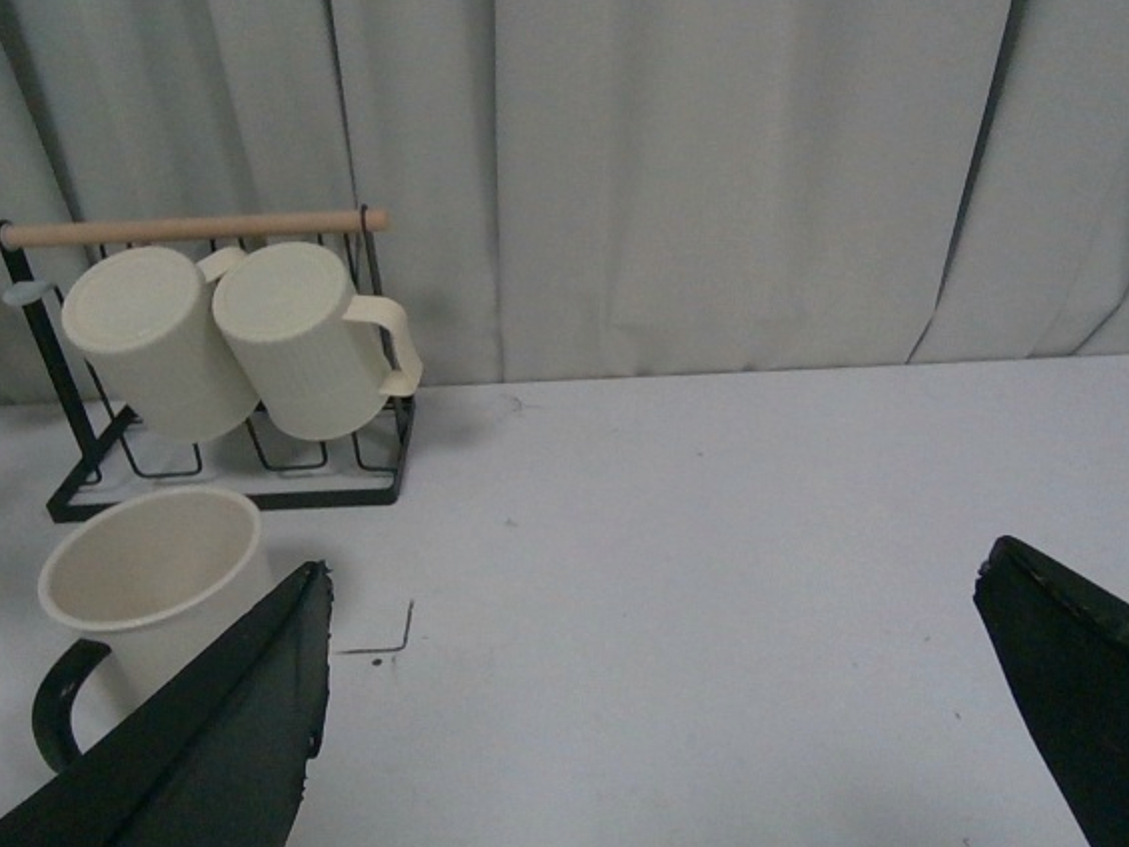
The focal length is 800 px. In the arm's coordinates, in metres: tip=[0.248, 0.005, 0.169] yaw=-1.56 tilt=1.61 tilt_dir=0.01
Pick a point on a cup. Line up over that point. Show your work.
Cup: pixel (292, 318)
Going straight down, the gripper lands: below the picture
Offset right in the picture ~ -0.152 m
Offset up in the picture ~ 0.310 m
Picture right, in the arm's axes = (cos(yaw), sin(yaw)) = (cos(-1.56), sin(-1.56)) = (0.011, -1.000)
Picture up, in the arm's axes = (-sin(yaw), cos(yaw)) = (1.000, 0.011)
Move = offset right * picture right + offset up * picture up = -0.152 * (0.011, -1.000) + 0.310 * (1.000, 0.011) = (0.308, 0.155) m
Goal = tip + move = (0.248, 0.005) + (0.308, 0.155) = (0.556, 0.160) m
Distance to move = sqrt(0.308**2 + 0.155**2) = 0.345 m
Lined up before moving (within 0.02 m)? 0.345 >= 0.02, so no
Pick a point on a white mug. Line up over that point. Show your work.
White mug: pixel (168, 566)
Going straight down, the gripper lands: below the picture
Offset right in the picture ~ -0.213 m
Offset up in the picture ~ 0.236 m
Picture right, in the arm's axes = (cos(yaw), sin(yaw)) = (cos(-1.56), sin(-1.56)) = (0.011, -1.000)
Picture up, in the arm's axes = (-sin(yaw), cos(yaw)) = (1.000, 0.011)
Move = offset right * picture right + offset up * picture up = -0.213 * (0.011, -1.000) + 0.236 * (1.000, 0.011) = (0.234, 0.216) m
Goal = tip + move = (0.248, 0.005) + (0.234, 0.216) = (0.482, 0.221) m
Distance to move = sqrt(0.234**2 + 0.216**2) = 0.318 m
Lined up before moving (within 0.02 m)? 0.318 >= 0.02, so no
